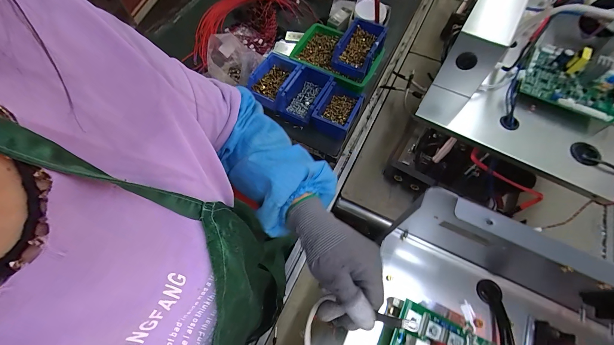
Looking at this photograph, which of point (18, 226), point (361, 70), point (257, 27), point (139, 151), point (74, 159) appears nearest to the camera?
point (18, 226)

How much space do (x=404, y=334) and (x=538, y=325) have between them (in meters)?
0.164

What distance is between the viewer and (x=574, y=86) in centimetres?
46.0

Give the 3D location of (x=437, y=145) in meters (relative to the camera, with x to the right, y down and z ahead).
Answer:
(0.300, -0.063, 0.613)

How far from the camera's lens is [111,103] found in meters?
0.174

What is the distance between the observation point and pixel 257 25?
91.1 cm

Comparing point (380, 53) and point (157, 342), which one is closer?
point (157, 342)

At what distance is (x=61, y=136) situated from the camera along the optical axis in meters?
0.150

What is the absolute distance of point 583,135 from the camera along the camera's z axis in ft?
1.466

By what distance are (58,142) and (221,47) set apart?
0.714 m

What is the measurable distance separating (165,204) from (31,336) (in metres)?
0.092

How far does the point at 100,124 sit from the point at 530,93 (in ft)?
1.992

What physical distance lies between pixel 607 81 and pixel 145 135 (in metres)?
0.702

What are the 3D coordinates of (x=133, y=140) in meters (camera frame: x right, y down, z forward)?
(-0.119, -0.022, 0.183)

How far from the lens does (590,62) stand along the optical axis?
0.453 m

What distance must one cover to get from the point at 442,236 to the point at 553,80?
0.376 meters

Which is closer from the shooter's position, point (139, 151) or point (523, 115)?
point (139, 151)

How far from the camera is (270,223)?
30.3 cm

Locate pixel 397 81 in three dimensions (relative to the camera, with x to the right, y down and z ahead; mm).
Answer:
(282, -282, 827)

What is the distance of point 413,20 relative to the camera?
102.5 cm

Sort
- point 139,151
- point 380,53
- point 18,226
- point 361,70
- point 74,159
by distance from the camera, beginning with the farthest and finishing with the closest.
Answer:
point 380,53
point 361,70
point 139,151
point 74,159
point 18,226

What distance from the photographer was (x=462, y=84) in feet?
1.538
